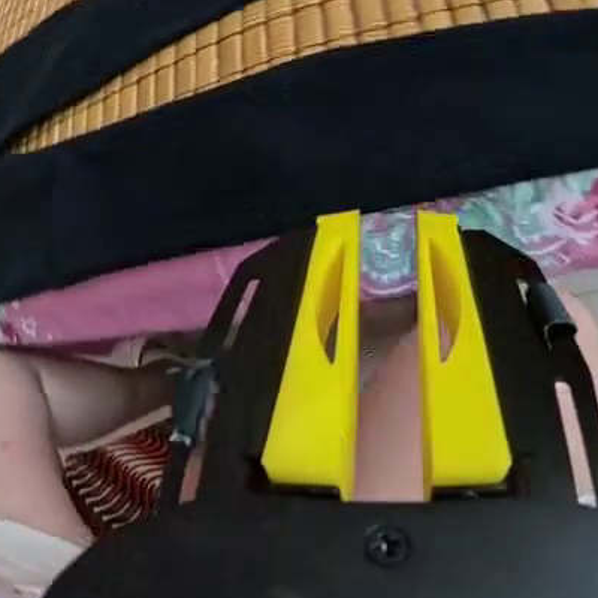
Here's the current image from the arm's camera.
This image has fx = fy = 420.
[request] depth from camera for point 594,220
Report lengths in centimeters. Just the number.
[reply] 23.0
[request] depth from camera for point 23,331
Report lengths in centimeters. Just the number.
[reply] 49.2
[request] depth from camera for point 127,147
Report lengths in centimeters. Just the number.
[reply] 35.5
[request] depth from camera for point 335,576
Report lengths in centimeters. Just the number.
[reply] 4.8
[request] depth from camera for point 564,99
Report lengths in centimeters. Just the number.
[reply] 20.9
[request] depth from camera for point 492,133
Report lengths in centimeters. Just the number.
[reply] 23.1
